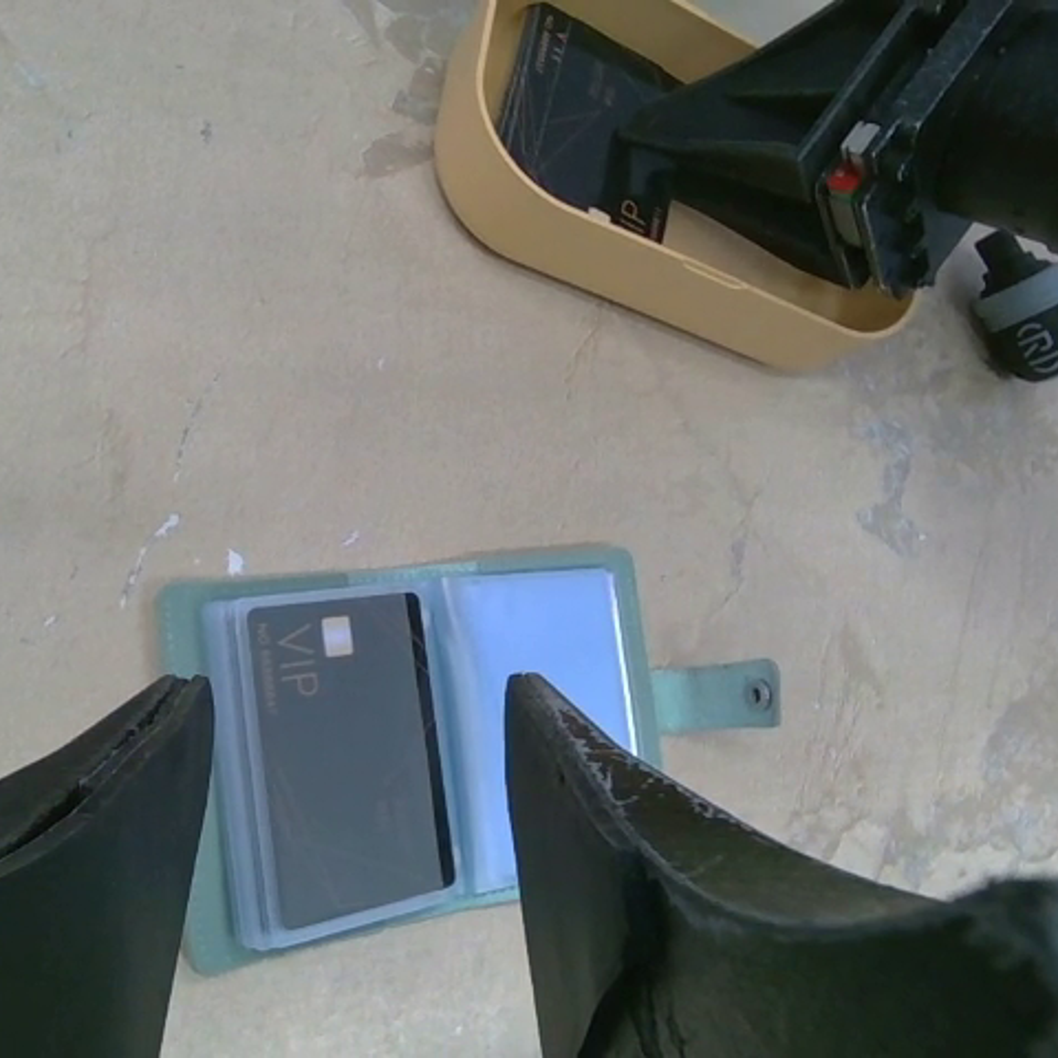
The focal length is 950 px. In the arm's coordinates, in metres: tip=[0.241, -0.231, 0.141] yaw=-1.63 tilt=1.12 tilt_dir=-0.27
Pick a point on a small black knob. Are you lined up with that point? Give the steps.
Small black knob: pixel (1034, 318)
Spot straight below the gripper: (192, 730)
Error right in the image: about 0.340 m
Error up in the image: about 0.175 m
Image right, in the arm's axes = (cos(yaw), sin(yaw)) = (cos(-1.63), sin(-1.63)) = (-0.059, -0.998)
Image up, in the arm's axes = (-sin(yaw), cos(yaw)) = (0.998, -0.059)
Move = error right * image right + error up * image up = 0.340 * (-0.059, -0.998) + 0.175 * (0.998, -0.059) = (0.155, -0.350) m
Target = tip + move = (0.241, -0.231) + (0.155, -0.350) = (0.396, -0.581) m
Distance to move = sqrt(0.155^2 + (-0.350)^2) = 0.383 m
Lined up (within 0.02 m)? 0.383 >= 0.02, so no
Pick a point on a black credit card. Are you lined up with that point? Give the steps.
Black credit card: pixel (353, 805)
Spot straight below the gripper: (192, 730)
Error right in the image: about 0.042 m
Error up in the image: about -0.021 m
Image right, in the arm's axes = (cos(yaw), sin(yaw)) = (cos(-1.63), sin(-1.63)) = (-0.059, -0.998)
Image up, in the arm's axes = (-sin(yaw), cos(yaw)) = (0.998, -0.059)
Move = error right * image right + error up * image up = 0.042 * (-0.059, -0.998) + (-0.021) * (0.998, -0.059) = (-0.023, -0.041) m
Target = tip + move = (0.241, -0.231) + (-0.023, -0.041) = (0.218, -0.272) m
Distance to move = sqrt((-0.023)^2 + (-0.041)^2) = 0.047 m
Lined up (within 0.02 m)? 0.047 >= 0.02, so no
